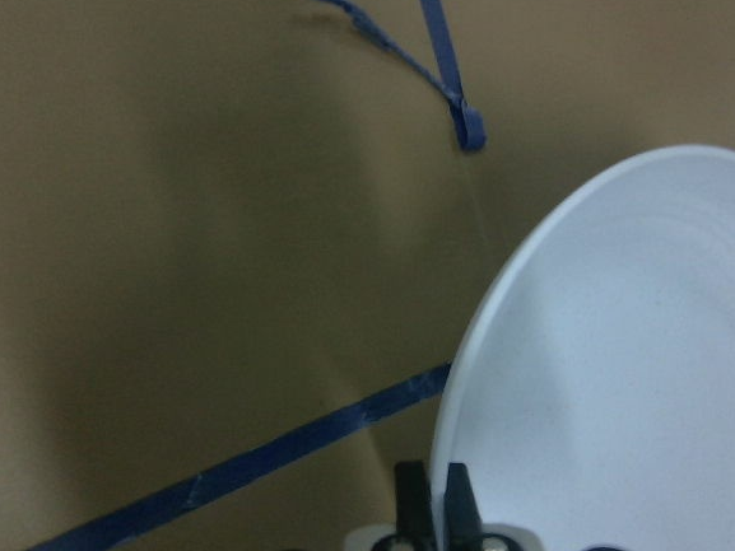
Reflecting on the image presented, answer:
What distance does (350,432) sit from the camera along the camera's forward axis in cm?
21.0

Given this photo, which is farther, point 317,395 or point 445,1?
point 445,1

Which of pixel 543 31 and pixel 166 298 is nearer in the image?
pixel 166 298

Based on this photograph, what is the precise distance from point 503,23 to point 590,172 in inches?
3.01

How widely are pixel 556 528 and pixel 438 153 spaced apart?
0.463 feet

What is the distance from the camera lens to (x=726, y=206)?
185mm

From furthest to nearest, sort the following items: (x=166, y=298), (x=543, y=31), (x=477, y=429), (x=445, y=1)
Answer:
(x=543, y=31)
(x=445, y=1)
(x=166, y=298)
(x=477, y=429)

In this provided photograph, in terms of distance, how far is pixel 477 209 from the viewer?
9.46 inches

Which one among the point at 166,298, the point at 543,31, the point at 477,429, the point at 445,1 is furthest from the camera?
the point at 543,31

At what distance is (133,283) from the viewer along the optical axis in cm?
18.2

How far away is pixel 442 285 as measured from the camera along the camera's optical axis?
231 mm

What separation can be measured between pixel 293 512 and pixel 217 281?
0.269 feet

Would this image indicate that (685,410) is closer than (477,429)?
No

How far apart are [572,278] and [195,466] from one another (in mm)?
131

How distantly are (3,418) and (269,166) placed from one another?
0.11m

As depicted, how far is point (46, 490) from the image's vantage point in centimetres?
16.9

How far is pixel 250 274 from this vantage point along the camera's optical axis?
0.20 metres

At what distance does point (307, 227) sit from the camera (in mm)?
208

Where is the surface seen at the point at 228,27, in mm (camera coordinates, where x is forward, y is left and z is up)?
(200, 46, 83)

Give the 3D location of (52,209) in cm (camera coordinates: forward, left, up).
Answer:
(17.4, 9.1, 1.9)

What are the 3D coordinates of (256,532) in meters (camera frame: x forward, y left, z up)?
(0.194, 0.036, -0.085)

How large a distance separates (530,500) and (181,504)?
0.354 ft

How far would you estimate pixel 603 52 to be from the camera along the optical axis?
0.28m
